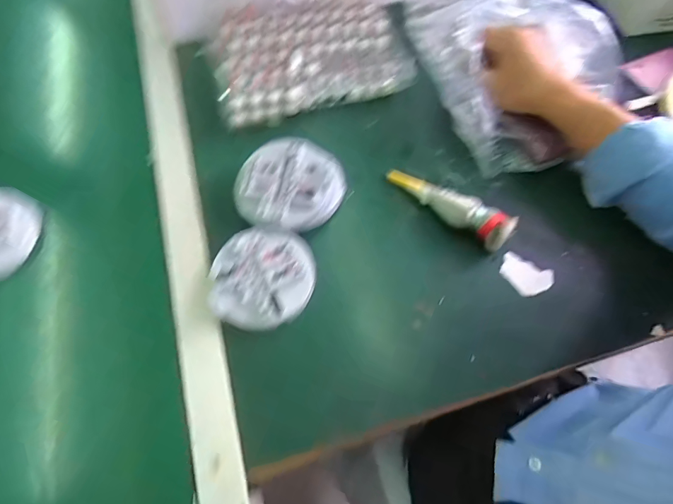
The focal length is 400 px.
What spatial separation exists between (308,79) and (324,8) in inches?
5.08

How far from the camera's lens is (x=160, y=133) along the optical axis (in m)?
0.52

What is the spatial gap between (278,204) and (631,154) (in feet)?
1.21

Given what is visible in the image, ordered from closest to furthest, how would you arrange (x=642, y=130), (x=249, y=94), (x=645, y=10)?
1. (x=642, y=130)
2. (x=249, y=94)
3. (x=645, y=10)

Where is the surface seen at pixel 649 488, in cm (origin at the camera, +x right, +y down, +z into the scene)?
(17.6, 13.3, 22.5)

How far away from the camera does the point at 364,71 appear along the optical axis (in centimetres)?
53.5

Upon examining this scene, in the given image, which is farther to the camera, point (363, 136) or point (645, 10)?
point (645, 10)

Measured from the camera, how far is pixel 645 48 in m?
0.64

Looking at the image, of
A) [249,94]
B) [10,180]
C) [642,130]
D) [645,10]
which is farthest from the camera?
[10,180]

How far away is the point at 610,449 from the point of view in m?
0.27

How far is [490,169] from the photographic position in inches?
18.78

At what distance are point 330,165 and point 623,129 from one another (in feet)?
1.00

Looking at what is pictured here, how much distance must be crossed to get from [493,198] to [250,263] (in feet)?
0.97

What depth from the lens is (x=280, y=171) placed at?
43.4cm

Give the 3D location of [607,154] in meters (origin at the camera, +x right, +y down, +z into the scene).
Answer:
(0.286, -0.102, 0.423)

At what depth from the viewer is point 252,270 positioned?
40.5 cm

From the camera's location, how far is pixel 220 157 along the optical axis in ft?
1.62

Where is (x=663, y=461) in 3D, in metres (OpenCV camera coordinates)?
(0.186, 0.119, 0.228)

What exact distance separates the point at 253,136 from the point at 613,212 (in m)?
0.43

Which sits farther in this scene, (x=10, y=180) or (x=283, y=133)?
(x=10, y=180)

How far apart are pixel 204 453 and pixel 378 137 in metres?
0.39

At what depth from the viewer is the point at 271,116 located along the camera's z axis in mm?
513

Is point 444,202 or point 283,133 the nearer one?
point 444,202
